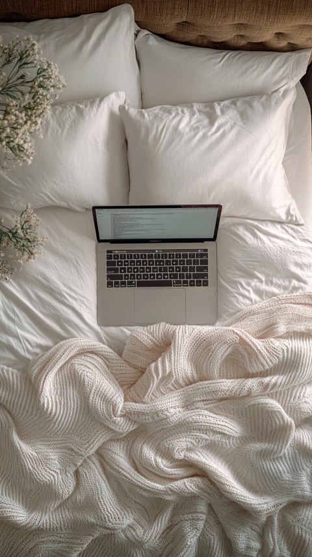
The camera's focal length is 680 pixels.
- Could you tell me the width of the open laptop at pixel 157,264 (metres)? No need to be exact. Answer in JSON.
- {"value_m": 0.3}
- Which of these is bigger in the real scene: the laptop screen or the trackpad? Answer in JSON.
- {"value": "laptop screen"}
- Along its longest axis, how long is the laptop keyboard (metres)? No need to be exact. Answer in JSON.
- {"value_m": 0.3}
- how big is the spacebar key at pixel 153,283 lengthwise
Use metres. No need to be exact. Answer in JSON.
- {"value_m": 0.1}
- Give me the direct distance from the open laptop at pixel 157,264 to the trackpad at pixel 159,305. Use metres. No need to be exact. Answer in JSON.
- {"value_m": 0.1}
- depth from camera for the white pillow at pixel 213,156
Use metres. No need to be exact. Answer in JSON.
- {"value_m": 1.8}
